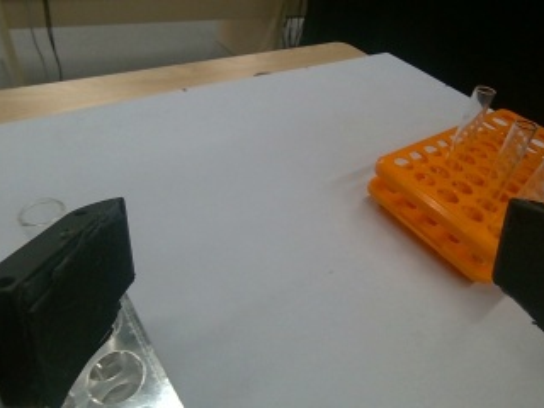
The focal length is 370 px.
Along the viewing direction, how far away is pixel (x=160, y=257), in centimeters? 26.0cm
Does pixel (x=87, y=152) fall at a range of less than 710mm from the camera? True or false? true
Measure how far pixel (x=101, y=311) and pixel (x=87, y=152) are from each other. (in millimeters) 294mm
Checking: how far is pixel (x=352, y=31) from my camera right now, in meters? 1.391m
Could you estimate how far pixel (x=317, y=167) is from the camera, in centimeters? 36.9cm
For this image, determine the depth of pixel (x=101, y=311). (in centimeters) 7.5cm
